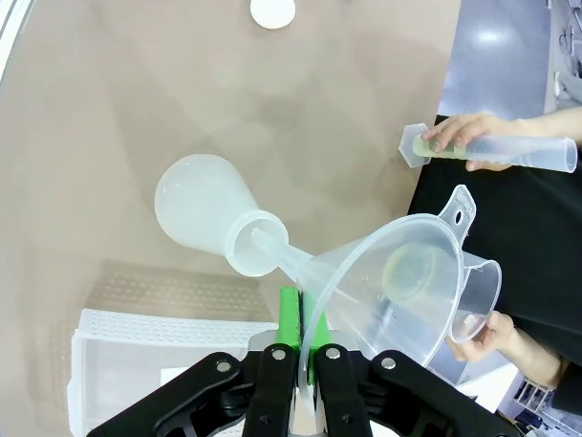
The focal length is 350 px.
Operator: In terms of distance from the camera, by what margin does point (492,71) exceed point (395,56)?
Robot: Point (492,71) sits 163.1 centimetres further back.
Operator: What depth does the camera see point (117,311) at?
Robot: That's 36.2 centimetres.
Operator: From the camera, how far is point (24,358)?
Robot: 30.6 centimetres from the camera.
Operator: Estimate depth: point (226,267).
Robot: Approximately 42.2 centimetres.
